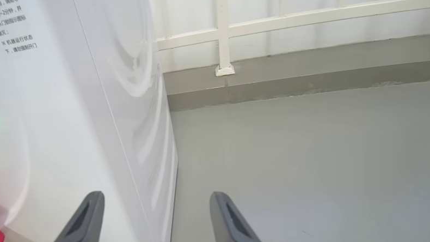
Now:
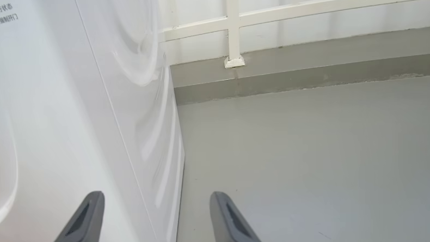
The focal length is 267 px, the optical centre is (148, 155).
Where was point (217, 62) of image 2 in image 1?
[208, 70]
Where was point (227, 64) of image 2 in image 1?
[218, 72]
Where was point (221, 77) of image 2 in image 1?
[212, 84]
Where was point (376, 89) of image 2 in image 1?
[358, 96]
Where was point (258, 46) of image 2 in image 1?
[247, 54]
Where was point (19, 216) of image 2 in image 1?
[27, 216]
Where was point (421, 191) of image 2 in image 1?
[396, 191]
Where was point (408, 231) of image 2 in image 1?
[383, 228]
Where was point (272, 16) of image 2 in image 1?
[261, 27]
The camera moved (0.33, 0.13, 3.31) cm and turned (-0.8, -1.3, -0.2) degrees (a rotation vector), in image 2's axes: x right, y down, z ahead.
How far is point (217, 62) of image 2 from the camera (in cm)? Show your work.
Same point in image 1: (208, 70)
Lens distortion: small
Corrected for the turn = (208, 70) rotated by (0.8, 1.3, 0.2) degrees = (215, 66)
Parallax in y = 66 − 62 = 4 px, too small to triangulate
Depth ≈ 93.2 cm
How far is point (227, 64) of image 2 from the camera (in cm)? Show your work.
Same point in image 1: (218, 72)
Lens distortion: small
Corrected for the turn = (218, 72) rotated by (0.8, 1.3, 0.2) degrees = (225, 68)
Parallax in y = 68 − 64 = 4 px, too small to triangulate
Depth ≈ 87.8 cm
